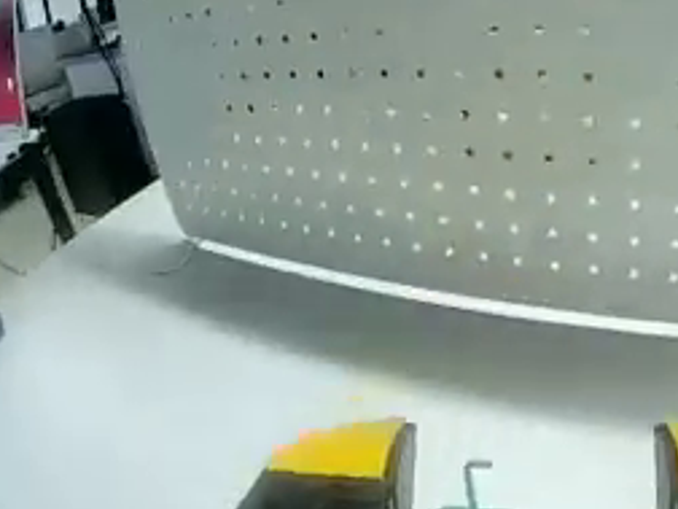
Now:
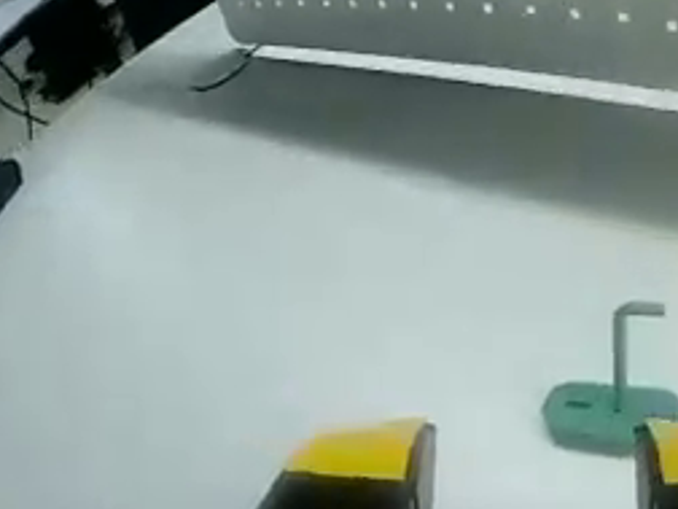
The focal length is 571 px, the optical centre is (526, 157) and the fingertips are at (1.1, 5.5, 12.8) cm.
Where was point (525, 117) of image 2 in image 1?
[429, 316]
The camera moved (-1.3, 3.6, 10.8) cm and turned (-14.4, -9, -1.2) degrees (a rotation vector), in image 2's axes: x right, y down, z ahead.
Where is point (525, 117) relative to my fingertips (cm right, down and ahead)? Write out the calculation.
Match in image 1: (429, 316)
Lens distortion: too large to triangulate
Depth by eye ≈ 30.6 cm
Right of the camera = (x - centre x) * depth / focal length = (525 - 526) * 30.6 / 571 = -0.1 cm
Down from the camera = (y - centre y) * depth / focal length = (117 - 157) * 30.6 / 571 = -2.1 cm
From the fingertips = (right, down, depth) - fingertips = (-0.1, -2.1, 30.6) - (1.1, 5.5, 12.8) = (-1.2, -7.6, 17.8) cm
Would the fingertips close on that exact spot? no
